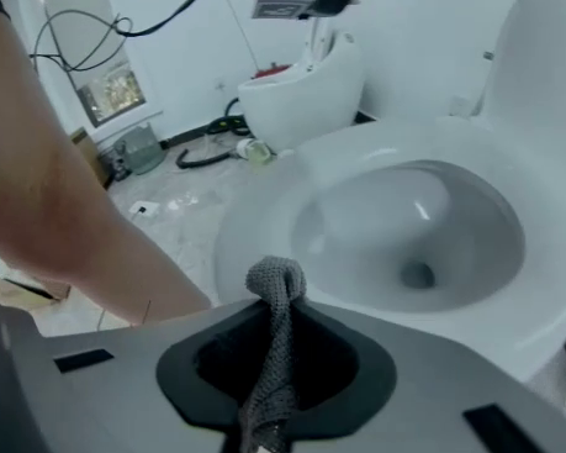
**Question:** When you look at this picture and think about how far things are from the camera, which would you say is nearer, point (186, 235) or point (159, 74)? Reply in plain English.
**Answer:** Point (186, 235) and point (159, 74) differ in depth, and the closer of them is point (186, 235).

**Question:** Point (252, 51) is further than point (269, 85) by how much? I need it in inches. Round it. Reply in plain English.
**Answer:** Behind point (269, 85), at a greater camera distance, sits point (252, 51), by 16 inches.

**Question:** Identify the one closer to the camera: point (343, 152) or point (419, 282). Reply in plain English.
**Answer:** Of point (343, 152) and point (419, 282), the one in front from the camera's view is point (343, 152).

